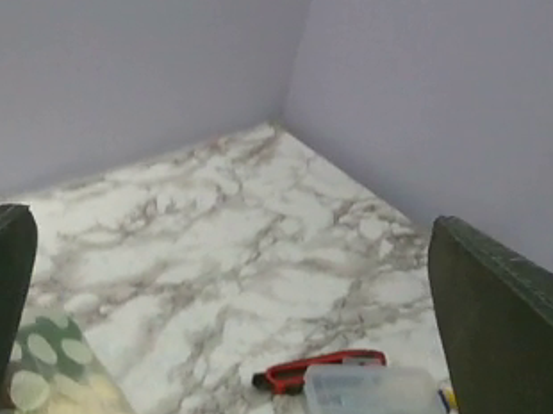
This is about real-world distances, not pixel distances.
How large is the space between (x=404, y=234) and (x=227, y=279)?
0.967ft

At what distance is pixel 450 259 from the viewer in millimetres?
134

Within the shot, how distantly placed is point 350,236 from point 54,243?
1.300ft

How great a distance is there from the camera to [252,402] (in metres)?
0.716

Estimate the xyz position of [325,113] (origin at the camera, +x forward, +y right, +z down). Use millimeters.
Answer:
(1143, 80, -154)

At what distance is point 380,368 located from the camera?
29.42 inches

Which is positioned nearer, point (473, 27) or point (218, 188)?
point (473, 27)

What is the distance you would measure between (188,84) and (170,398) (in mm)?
475

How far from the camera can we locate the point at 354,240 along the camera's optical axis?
0.974 m

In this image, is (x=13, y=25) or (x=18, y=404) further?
(x=13, y=25)

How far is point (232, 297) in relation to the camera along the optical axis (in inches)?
32.66

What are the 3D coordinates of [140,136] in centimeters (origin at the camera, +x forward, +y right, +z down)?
(99.0, -19.6, -10.1)

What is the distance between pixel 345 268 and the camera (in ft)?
3.027

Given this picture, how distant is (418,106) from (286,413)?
505 millimetres

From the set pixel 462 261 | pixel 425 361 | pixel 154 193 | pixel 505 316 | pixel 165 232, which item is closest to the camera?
pixel 505 316

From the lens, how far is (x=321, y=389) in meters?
0.712

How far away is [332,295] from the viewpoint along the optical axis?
87.5cm

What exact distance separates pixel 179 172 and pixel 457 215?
16.08 inches

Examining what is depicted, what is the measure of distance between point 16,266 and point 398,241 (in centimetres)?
88.5

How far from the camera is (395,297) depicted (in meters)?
0.900

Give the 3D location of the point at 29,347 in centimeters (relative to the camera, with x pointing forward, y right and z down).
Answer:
(55.2, -19.4, 10.9)

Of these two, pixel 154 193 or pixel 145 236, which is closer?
pixel 145 236

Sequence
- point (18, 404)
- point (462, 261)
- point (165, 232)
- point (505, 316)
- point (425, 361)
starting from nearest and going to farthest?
point (505, 316)
point (462, 261)
point (18, 404)
point (425, 361)
point (165, 232)
